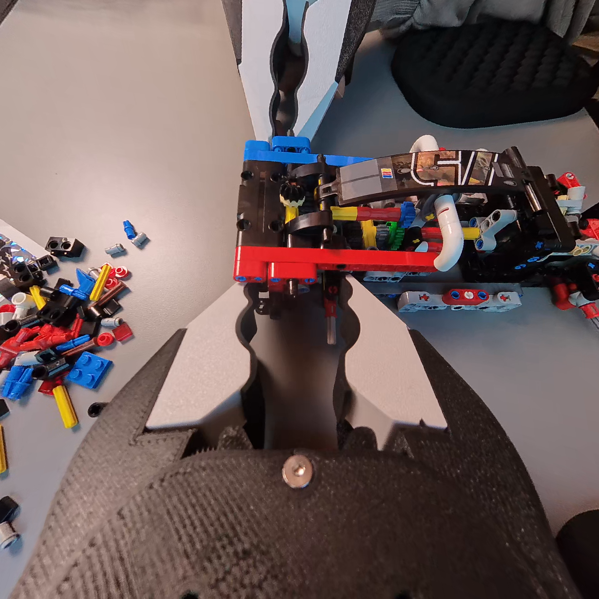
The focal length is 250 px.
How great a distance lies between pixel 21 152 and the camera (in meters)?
0.197

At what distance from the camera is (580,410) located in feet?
0.477

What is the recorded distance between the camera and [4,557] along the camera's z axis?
0.112 meters

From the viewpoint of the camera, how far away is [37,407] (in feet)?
0.441

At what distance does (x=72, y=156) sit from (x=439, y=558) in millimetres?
298

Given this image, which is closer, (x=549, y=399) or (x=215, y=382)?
(x=215, y=382)

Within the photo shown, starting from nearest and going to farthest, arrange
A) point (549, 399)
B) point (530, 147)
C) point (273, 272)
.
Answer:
point (273, 272)
point (549, 399)
point (530, 147)

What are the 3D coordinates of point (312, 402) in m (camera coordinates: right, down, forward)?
(0.007, 0.058, 0.141)

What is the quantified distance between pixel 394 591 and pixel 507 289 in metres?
0.170

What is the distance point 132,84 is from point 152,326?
237 millimetres

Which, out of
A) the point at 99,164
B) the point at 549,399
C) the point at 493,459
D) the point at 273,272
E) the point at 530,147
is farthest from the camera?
the point at 530,147

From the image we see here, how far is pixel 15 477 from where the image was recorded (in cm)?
12.3

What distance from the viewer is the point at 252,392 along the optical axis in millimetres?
72

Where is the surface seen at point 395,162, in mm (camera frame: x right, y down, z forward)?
(45, -65, 118)

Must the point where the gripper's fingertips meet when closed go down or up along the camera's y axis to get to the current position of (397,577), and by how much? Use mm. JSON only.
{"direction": "down", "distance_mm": 57}

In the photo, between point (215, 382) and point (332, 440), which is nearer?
point (215, 382)

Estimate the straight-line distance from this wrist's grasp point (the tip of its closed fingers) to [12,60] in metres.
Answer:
0.352

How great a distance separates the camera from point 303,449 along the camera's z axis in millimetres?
133

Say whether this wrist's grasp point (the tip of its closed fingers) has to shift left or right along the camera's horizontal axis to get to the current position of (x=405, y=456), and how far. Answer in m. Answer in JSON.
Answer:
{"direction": "right", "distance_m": 0.024}

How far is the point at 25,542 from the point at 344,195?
0.217 metres

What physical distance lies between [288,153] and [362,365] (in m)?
0.124

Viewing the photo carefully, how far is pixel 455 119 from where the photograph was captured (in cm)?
22.2

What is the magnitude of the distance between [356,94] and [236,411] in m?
0.295

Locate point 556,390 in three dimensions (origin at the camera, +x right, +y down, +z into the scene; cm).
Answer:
(15.2, 5.4, 14.9)

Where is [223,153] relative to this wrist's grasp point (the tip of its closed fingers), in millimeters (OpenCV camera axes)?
(-62, -105, 54)

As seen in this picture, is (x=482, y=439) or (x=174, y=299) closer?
(x=482, y=439)

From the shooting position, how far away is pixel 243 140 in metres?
0.213
